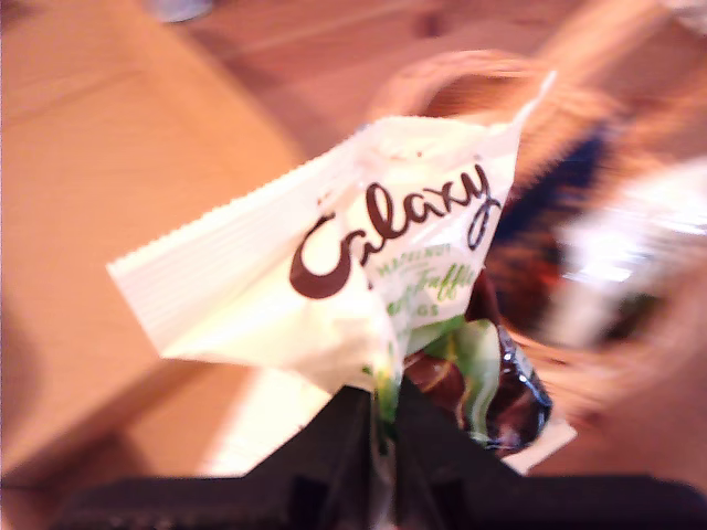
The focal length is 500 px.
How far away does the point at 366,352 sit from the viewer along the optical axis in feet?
0.343

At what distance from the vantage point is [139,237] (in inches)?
11.08

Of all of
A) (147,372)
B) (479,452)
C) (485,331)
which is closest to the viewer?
(479,452)

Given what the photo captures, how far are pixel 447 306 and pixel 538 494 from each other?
0.068m

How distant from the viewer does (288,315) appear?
0.100 meters

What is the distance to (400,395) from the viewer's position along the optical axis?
10.9cm

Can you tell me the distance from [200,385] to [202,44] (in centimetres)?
28.8

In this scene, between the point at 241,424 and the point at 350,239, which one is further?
the point at 241,424

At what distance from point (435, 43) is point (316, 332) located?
0.441 m

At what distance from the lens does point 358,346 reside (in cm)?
10.4

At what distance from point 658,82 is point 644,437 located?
35.8 centimetres

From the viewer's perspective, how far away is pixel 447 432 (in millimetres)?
93

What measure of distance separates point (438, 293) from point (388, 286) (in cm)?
1.7

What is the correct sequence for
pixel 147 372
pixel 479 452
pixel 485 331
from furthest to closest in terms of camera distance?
1. pixel 147 372
2. pixel 485 331
3. pixel 479 452

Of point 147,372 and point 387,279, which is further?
point 147,372

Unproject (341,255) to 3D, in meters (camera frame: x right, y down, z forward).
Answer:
(-0.004, -0.003, 0.101)

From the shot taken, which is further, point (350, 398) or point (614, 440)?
point (614, 440)

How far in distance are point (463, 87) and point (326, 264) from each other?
0.775ft

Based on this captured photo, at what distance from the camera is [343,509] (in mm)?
82

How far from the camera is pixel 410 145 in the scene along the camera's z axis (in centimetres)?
11.0

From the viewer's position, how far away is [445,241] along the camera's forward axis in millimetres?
113

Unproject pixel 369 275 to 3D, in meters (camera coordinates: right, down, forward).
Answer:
(0.002, 0.001, 0.103)

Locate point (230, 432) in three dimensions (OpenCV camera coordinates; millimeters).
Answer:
(-78, 96, 299)
